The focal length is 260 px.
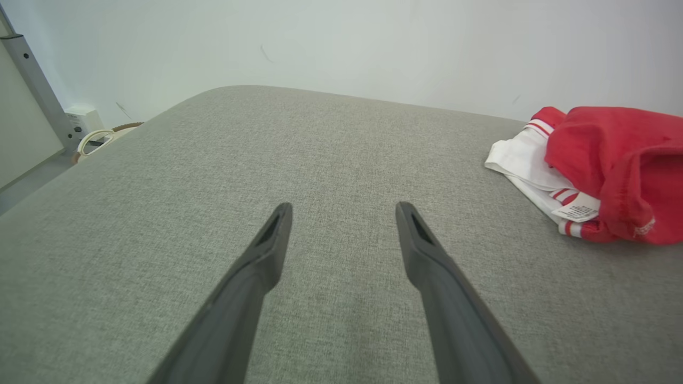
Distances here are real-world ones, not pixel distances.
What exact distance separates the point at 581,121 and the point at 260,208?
0.285 meters

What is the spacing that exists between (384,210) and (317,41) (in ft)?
1.597

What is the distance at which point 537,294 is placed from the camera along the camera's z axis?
162mm

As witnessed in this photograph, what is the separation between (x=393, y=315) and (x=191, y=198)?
0.571 ft

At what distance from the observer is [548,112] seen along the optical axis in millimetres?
289

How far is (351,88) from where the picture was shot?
58.2cm

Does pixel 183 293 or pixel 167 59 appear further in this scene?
pixel 167 59

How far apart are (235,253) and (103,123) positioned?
0.857 meters

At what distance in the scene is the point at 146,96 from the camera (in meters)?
0.644

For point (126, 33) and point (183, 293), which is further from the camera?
point (126, 33)

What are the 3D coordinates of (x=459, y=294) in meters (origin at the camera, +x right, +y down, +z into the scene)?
(0.032, 0.024, 0.067)

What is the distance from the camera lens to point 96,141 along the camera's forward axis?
26.90 inches

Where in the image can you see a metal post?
(32,80)

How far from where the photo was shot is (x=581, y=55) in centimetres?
47.5

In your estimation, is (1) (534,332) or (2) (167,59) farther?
(2) (167,59)

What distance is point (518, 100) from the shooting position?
0.545 meters

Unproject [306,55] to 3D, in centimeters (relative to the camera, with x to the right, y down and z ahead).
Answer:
(-7.3, -32.4, 55.2)

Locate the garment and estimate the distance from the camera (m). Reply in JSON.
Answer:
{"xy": [614, 155], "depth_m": 0.181}

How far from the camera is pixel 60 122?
603 millimetres
